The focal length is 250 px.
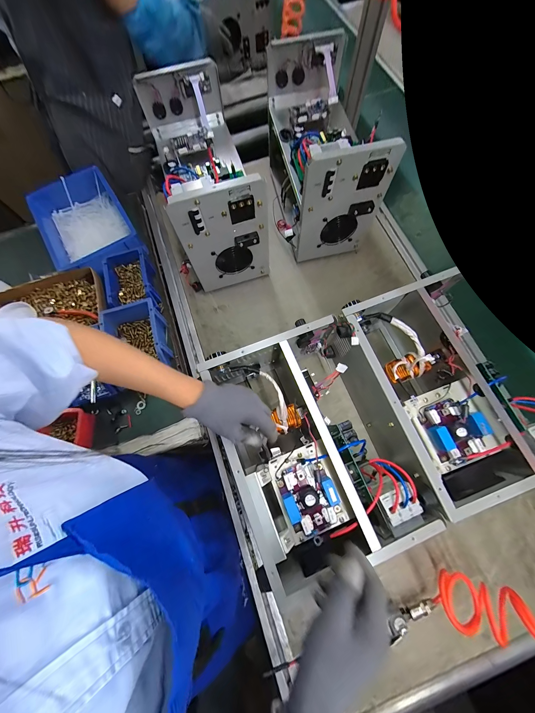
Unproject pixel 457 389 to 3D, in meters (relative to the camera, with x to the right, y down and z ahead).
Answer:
(0.350, 0.060, 0.457)

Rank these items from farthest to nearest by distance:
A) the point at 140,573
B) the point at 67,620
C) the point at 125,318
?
the point at 125,318 > the point at 140,573 > the point at 67,620

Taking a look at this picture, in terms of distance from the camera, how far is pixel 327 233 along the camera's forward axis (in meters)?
0.602

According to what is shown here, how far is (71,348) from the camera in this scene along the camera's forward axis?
11.59 inches

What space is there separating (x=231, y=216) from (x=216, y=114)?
0.358 metres

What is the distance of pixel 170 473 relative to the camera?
1.552ft

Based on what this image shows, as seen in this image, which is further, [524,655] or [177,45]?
[177,45]

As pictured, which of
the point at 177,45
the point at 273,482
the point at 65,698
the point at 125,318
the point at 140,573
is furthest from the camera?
the point at 177,45

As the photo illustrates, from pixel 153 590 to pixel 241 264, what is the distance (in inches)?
22.61

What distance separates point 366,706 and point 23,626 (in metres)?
0.622

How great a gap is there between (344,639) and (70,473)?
0.301 metres

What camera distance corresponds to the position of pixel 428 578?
0.484 metres

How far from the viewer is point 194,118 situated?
596mm

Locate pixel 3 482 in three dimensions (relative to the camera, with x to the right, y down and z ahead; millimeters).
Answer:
(-195, 93, 183)

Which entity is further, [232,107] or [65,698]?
[232,107]

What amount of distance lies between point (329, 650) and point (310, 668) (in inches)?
0.86

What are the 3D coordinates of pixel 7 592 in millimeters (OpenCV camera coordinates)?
(-156, 141, 149)

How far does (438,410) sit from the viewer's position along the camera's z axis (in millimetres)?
437

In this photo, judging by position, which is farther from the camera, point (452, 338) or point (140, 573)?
point (452, 338)

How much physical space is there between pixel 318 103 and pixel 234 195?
39.1 centimetres

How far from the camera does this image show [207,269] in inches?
23.06

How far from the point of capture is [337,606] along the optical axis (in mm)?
251

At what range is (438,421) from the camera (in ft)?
1.394
